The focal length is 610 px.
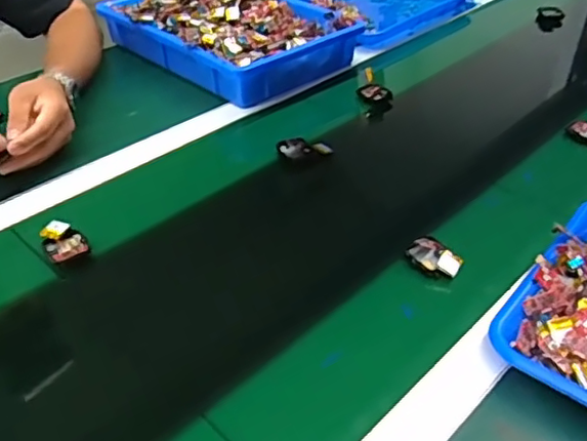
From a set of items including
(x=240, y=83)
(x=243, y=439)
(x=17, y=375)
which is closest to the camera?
(x=243, y=439)

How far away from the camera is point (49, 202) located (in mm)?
669

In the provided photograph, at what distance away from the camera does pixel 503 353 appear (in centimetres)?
45.7

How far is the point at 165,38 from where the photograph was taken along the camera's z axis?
84.2cm

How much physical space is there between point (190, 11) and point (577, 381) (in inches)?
28.04

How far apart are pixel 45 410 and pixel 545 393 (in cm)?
80.7

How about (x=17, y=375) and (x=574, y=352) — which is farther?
(x=17, y=375)

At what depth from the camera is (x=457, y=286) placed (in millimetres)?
555

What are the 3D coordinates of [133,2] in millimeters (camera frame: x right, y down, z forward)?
(-256, -349, 963)

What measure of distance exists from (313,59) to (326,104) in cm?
10.2

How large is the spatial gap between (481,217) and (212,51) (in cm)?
42.4

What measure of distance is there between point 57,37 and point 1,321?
443 millimetres

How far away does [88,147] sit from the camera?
78.7 cm

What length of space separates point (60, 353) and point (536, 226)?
752 millimetres

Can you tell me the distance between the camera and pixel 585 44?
1.659 m

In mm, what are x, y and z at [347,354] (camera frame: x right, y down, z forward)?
(43, 106, 492)

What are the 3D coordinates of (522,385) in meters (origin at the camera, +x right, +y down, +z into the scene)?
(0.169, 0.121, 0.457)

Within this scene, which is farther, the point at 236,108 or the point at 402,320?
the point at 236,108

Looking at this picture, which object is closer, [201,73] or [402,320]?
[402,320]

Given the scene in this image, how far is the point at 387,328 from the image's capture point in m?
0.522

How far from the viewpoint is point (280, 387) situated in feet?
1.522

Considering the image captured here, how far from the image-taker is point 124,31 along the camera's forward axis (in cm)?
91.7

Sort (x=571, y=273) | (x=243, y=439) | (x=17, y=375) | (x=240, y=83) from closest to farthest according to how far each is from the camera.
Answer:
1. (x=243, y=439)
2. (x=571, y=273)
3. (x=240, y=83)
4. (x=17, y=375)
